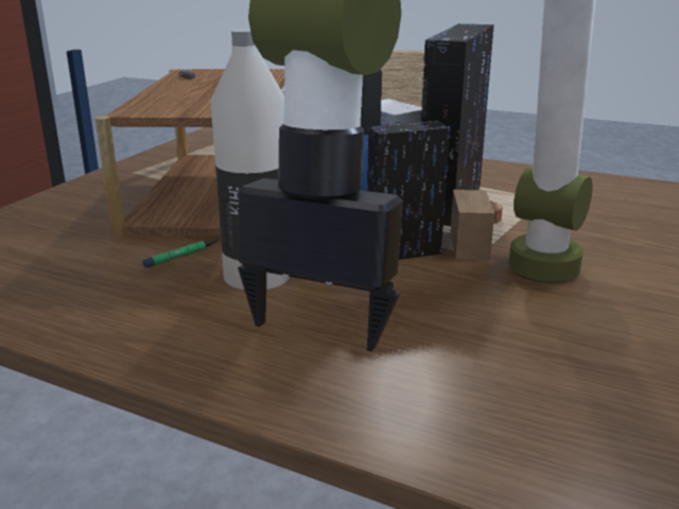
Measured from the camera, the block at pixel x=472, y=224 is 963 millimeters away.
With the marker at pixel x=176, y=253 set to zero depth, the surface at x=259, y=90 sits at -172 millimeters.
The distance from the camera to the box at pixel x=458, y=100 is 1011 millimeters.
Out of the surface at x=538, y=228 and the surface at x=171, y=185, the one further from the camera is the surface at x=171, y=185.
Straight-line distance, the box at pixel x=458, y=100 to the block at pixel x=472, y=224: 182 millimeters.
